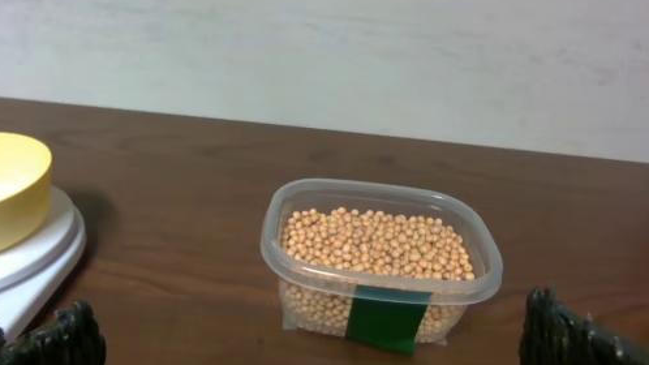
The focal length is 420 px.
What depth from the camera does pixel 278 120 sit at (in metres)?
0.622

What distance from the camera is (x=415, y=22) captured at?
0.563 meters

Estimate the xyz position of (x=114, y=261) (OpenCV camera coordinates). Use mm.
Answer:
(-175, 65, 339)

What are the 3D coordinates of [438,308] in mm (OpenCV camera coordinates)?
(72, 79, 268)

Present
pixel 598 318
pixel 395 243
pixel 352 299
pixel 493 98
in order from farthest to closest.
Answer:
pixel 493 98 > pixel 598 318 > pixel 395 243 > pixel 352 299

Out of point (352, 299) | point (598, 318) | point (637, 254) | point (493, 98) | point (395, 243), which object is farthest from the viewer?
point (493, 98)

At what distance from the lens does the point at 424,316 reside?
27.1cm

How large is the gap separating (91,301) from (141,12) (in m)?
0.395

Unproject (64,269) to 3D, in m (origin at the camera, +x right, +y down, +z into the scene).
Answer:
(-0.191, 0.064, 0.297)

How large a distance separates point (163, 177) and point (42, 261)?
0.187 metres

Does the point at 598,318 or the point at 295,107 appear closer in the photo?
the point at 598,318

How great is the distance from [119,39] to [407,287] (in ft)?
1.670

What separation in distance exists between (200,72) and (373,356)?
1.473 ft

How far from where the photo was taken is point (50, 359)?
0.075 meters

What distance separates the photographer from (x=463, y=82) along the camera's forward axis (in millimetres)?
606

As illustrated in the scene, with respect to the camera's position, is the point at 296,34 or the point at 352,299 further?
the point at 296,34

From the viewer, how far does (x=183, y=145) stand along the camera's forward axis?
53.1 cm

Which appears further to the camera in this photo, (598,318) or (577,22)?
(577,22)

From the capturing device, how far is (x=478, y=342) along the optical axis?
31.3cm

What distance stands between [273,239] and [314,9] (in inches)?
14.92

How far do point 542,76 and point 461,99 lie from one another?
0.113 meters

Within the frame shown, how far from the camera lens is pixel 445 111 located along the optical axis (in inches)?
24.64

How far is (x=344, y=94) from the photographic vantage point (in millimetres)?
606
